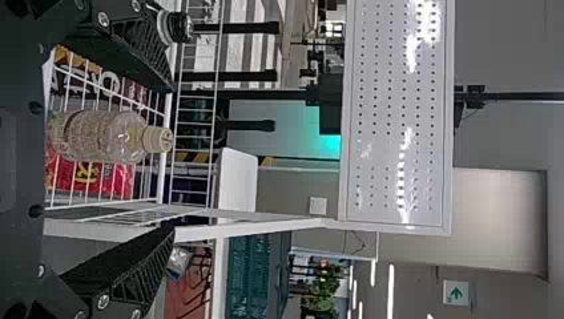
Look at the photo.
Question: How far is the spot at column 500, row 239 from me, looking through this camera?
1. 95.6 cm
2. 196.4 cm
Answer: 2

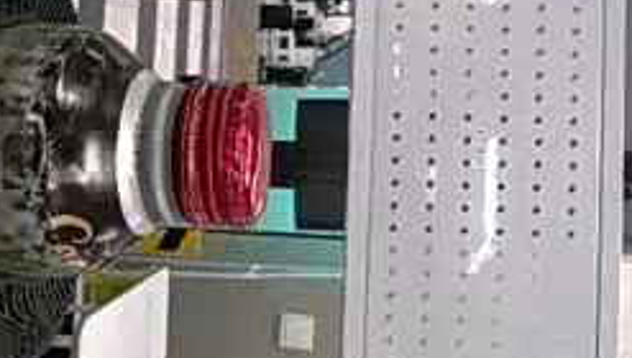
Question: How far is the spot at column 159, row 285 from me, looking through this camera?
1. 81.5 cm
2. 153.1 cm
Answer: 2

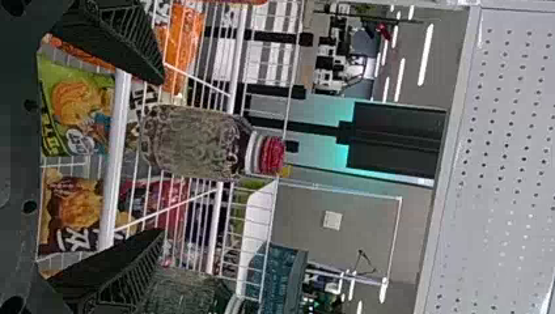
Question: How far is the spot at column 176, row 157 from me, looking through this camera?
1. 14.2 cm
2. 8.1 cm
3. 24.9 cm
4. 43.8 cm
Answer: 3

